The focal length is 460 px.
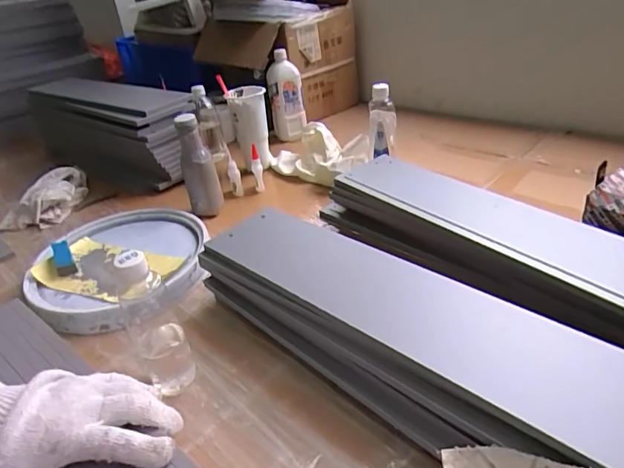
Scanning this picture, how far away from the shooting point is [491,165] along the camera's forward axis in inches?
40.45

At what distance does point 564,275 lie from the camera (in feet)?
1.820

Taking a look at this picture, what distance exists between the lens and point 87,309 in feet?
2.240

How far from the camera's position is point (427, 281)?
1.889 feet

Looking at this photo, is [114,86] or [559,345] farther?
[114,86]

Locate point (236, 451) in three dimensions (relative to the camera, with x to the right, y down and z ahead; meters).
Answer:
(-0.081, 0.234, 0.499)

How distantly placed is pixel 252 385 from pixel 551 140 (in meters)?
0.893

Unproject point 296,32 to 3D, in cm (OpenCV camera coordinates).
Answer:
(-3.8, -50.8, 116.9)

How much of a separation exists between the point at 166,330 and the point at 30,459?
0.837 ft

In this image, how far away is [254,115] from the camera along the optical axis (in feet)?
3.433

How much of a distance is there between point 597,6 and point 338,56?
0.713 metres

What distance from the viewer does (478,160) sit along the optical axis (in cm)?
105.3

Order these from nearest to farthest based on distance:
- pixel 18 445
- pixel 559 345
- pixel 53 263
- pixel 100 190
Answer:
pixel 18 445 < pixel 559 345 < pixel 53 263 < pixel 100 190

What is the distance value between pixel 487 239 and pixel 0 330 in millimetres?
602

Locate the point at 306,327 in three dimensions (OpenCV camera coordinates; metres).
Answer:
(-0.007, 0.113, 0.557)

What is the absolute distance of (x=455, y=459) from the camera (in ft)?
1.329

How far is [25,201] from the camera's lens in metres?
1.020

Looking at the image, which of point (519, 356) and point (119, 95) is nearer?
point (519, 356)

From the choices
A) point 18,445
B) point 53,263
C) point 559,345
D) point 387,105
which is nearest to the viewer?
point 18,445

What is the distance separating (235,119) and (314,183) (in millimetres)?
236

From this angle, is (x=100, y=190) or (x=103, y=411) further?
(x=100, y=190)

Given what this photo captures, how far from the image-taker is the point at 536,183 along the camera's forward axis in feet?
3.056

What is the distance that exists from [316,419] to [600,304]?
0.357m
